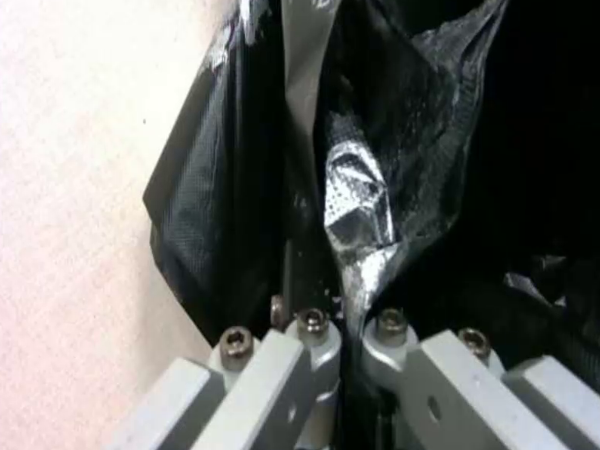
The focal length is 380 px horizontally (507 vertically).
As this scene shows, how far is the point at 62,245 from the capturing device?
0.170 m

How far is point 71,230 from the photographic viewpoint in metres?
0.171

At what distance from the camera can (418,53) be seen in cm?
12.0

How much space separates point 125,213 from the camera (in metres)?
0.176

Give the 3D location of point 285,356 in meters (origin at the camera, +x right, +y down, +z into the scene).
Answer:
(-0.004, 0.024, 0.090)

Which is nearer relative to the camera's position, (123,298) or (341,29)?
(341,29)

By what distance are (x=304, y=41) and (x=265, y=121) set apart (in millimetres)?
28

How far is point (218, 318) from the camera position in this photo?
0.147 metres

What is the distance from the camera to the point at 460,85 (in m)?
0.117

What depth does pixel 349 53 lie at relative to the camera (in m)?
0.125

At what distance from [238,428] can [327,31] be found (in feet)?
0.303

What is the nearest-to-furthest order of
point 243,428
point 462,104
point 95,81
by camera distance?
1. point 243,428
2. point 462,104
3. point 95,81

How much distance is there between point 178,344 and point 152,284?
0.026 m

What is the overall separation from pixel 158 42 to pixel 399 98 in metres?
0.117

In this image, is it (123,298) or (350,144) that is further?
(123,298)

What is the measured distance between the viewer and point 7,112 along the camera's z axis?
16.0 centimetres

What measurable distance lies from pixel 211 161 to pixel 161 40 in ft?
0.220

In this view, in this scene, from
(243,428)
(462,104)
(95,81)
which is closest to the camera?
(243,428)

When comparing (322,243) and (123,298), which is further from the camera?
(123,298)

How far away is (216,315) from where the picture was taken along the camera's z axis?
147 millimetres

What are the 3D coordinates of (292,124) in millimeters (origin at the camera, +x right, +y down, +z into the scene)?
(-3, -27, 133)

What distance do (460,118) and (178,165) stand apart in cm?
9.9

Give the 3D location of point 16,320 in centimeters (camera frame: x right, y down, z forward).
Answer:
(-12.9, 3.2, 16.7)
